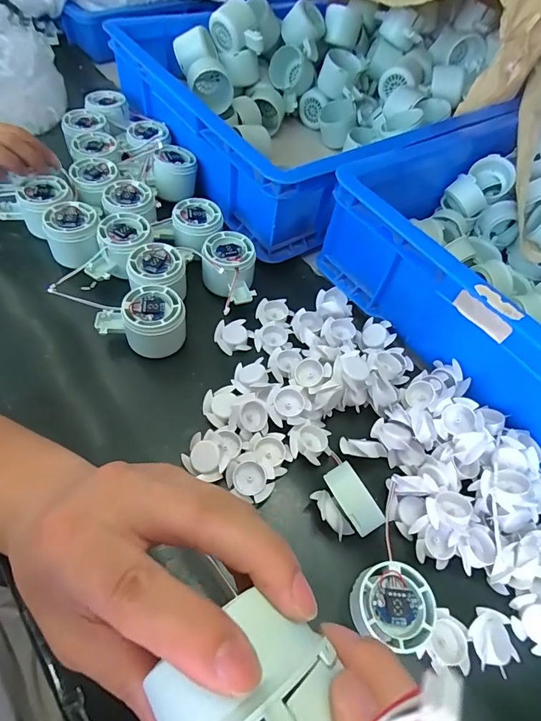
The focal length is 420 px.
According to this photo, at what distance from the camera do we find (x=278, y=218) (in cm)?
45.5

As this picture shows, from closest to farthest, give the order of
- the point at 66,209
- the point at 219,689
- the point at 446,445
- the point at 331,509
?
the point at 219,689 < the point at 331,509 < the point at 446,445 < the point at 66,209

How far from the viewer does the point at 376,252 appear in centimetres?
41.6

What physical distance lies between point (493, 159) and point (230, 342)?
0.40 metres

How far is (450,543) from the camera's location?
13.03 inches

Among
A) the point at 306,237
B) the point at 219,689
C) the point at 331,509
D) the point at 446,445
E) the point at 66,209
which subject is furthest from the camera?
the point at 306,237

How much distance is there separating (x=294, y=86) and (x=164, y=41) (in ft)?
0.65

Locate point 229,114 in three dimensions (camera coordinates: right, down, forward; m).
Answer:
(-0.057, -0.343, 0.578)

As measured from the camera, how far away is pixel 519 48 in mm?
502

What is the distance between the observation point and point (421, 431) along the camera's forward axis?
0.37 meters

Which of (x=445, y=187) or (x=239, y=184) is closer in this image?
(x=239, y=184)

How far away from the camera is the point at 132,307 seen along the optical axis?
0.39 metres

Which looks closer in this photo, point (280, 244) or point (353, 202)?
point (353, 202)

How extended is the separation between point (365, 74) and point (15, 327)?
643mm

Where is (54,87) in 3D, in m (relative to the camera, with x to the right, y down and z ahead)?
(-0.345, -0.435, 0.663)

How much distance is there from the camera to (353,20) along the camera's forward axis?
0.63 meters

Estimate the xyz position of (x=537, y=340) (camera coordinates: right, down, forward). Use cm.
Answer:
(20.3, -1.5, 31.6)

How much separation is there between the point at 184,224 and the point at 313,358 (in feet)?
0.72

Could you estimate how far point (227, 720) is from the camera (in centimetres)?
10.3

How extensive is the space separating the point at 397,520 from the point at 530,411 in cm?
15.7

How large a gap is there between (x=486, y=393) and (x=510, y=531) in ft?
0.40

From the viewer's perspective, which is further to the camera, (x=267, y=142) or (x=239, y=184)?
(x=267, y=142)

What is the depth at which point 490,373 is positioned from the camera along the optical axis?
39.3 cm
